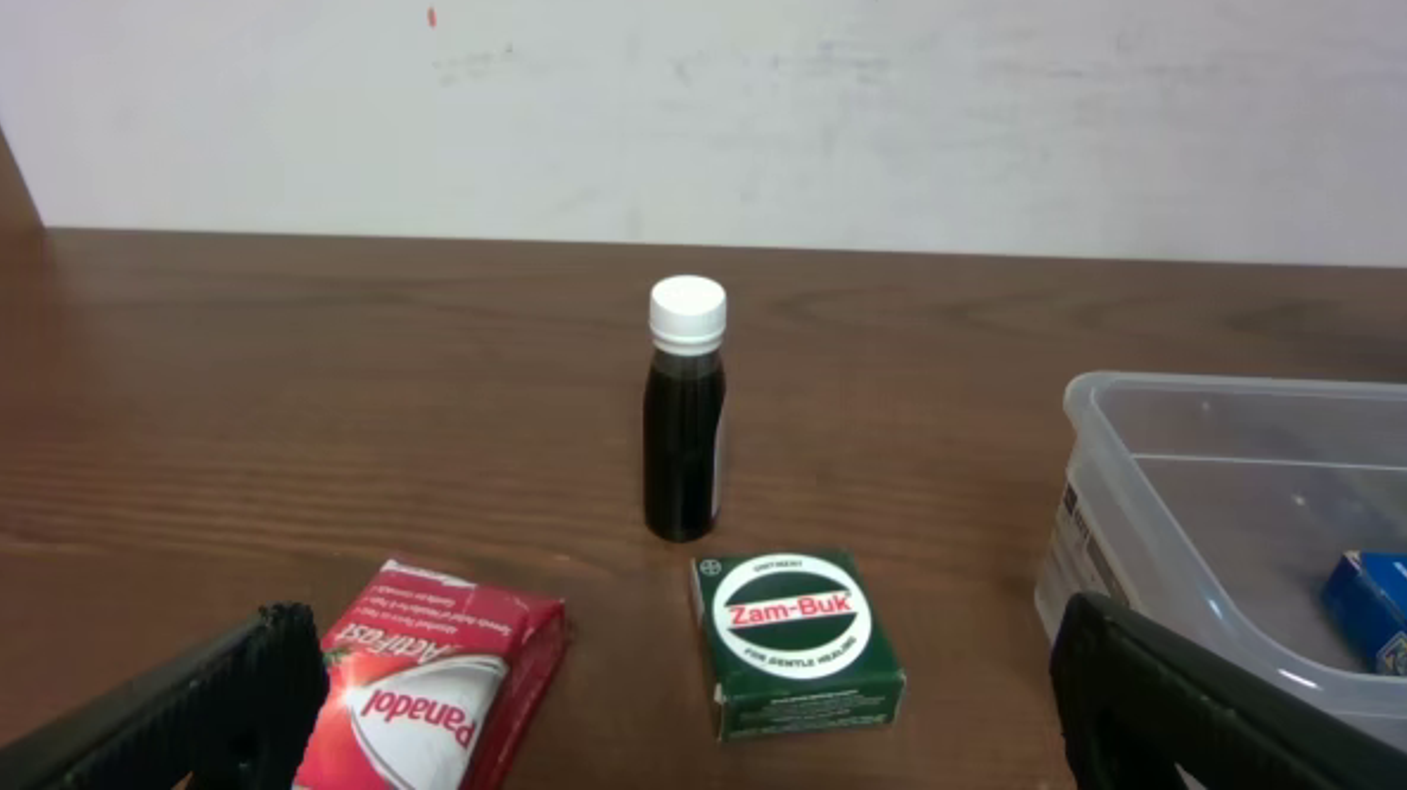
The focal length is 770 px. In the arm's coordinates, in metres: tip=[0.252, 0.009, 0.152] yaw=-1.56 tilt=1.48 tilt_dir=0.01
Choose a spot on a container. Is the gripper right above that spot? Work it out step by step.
Container: pixel (1242, 478)
Spot straight below the gripper: below the image
Gap right in the image ≈ 0.217 m
Gap up in the image ≈ 0.158 m
Image right, in the arm's axes = (cos(yaw), sin(yaw)) = (cos(-1.56), sin(-1.56)) = (0.011, -1.000)
Image up, in the arm's axes = (-sin(yaw), cos(yaw)) = (1.000, 0.011)
Move = gap right × image right + gap up × image up = 0.217 × (0.011, -1.000) + 0.158 × (1.000, 0.011) = (0.160, -0.215) m
Target = tip + move = (0.252, 0.009) + (0.160, -0.215) = (0.412, -0.206) m
Length of the move = √(0.160² + (-0.215)²) = 0.268 m
Lined up (within 0.02 m)? 0.268 ≥ 0.02, so no
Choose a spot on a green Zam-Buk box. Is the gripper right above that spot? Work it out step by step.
Green Zam-Buk box: pixel (803, 670)
Spot straight below the gripper: below the image
Gap right in the image ≈ 0.050 m
Gap up in the image ≈ 0.103 m
Image right, in the arm's axes = (cos(yaw), sin(yaw)) = (cos(-1.56), sin(-1.56)) = (0.011, -1.000)
Image up, in the arm's axes = (-sin(yaw), cos(yaw)) = (1.000, 0.011)
Move = gap right × image right + gap up × image up = 0.050 × (0.011, -1.000) + 0.103 × (1.000, 0.011) = (0.104, -0.049) m
Target = tip + move = (0.252, 0.009) + (0.104, -0.049) = (0.356, -0.040) m
Length of the move = √(0.104² + (-0.049)²) = 0.115 m
Lined up (within 0.02 m)? 0.115 ≥ 0.02, so no
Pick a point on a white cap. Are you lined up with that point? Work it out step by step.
White cap: pixel (689, 300)
Spot straight below the gripper: below the image
Gap right in the image ≈ 0.009 m
Gap up in the image ≈ 0.198 m
Image right, in the arm's axes = (cos(yaw), sin(yaw)) = (cos(-1.56), sin(-1.56)) = (0.011, -1.000)
Image up, in the arm's axes = (-sin(yaw), cos(yaw)) = (1.000, 0.011)
Move = gap right × image right + gap up × image up = 0.009 × (0.011, -1.000) + 0.198 × (1.000, 0.011) = (0.198, -0.007) m
Target = tip + move = (0.252, 0.009) + (0.198, -0.007) = (0.450, 0.002) m
Length of the move = √(0.198² + (-0.007)²) = 0.198 m
Lined up (within 0.02 m)? 0.198 ≥ 0.02, so no
